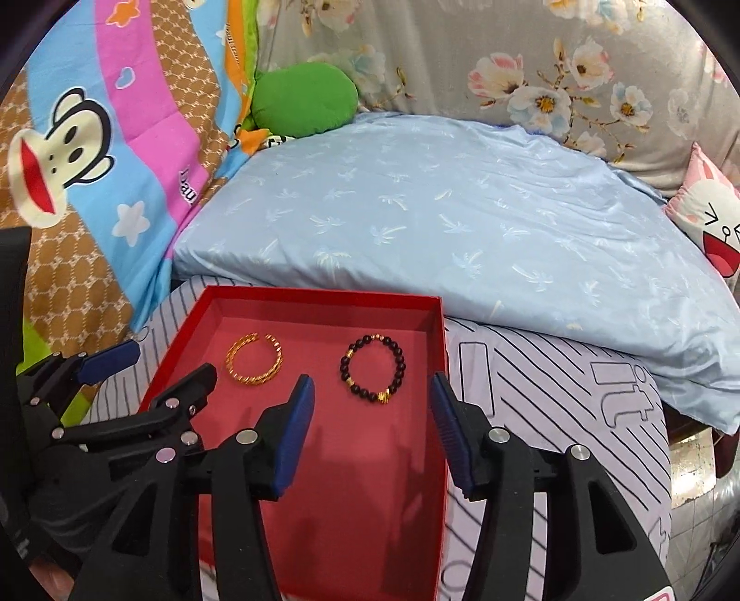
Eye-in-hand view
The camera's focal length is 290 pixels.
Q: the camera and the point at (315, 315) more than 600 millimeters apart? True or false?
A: False
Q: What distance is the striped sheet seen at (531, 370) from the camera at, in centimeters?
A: That's 24.1 centimeters.
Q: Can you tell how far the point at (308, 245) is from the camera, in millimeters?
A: It's about 322 millimeters away.
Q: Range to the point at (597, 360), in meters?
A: Maybe 0.240 meters.
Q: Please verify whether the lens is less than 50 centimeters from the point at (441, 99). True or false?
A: False
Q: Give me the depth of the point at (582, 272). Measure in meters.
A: Estimated at 0.290 meters.
